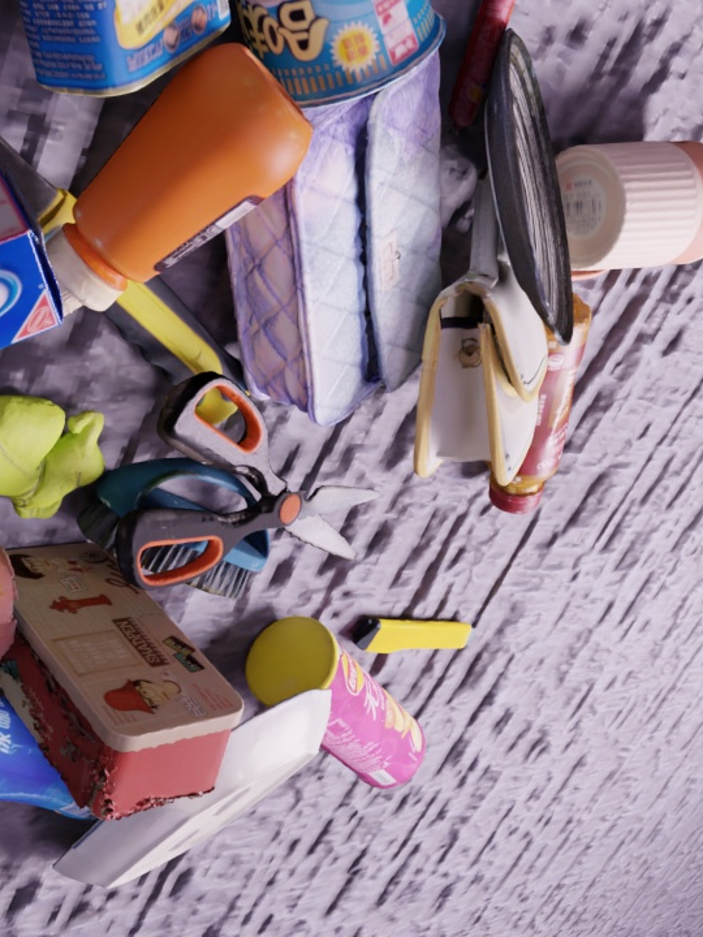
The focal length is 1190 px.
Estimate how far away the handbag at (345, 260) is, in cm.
64.9
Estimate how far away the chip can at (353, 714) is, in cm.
93.5
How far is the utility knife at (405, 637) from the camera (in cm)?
99.5
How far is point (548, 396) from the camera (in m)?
0.838
